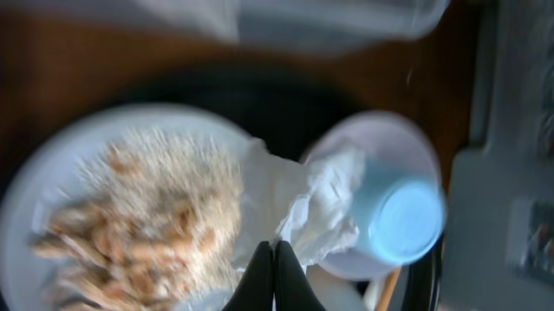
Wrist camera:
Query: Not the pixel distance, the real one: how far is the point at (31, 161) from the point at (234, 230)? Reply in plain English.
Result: The distance from the point at (31, 161) to the point at (234, 230) is 5.6 inches.
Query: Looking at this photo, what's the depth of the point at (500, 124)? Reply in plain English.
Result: The point at (500, 124) appears at a camera distance of 10.0 inches.
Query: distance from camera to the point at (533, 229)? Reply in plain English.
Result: The camera depth at the point at (533, 229) is 8.7 inches.
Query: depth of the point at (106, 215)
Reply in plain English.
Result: The distance from the camera to the point at (106, 215) is 7.4 inches.
